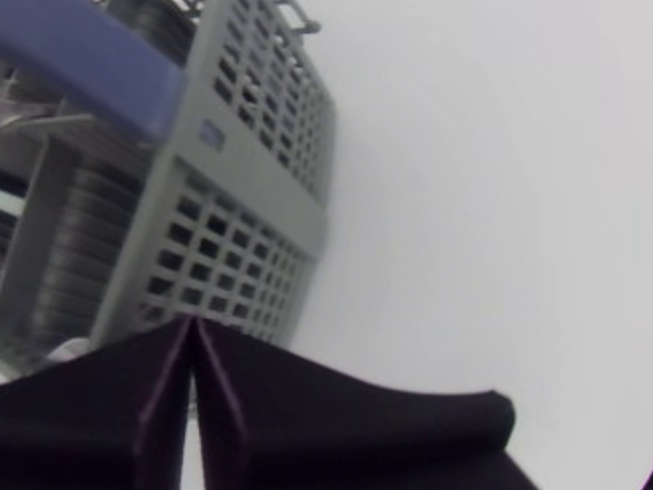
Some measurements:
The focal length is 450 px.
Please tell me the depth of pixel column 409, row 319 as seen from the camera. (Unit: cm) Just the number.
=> 18.6
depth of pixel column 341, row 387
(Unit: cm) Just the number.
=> 6.2
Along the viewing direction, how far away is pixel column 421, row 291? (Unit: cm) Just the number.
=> 18.7
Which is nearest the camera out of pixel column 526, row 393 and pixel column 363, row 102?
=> pixel column 526, row 393
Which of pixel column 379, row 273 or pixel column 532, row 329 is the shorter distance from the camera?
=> pixel column 532, row 329
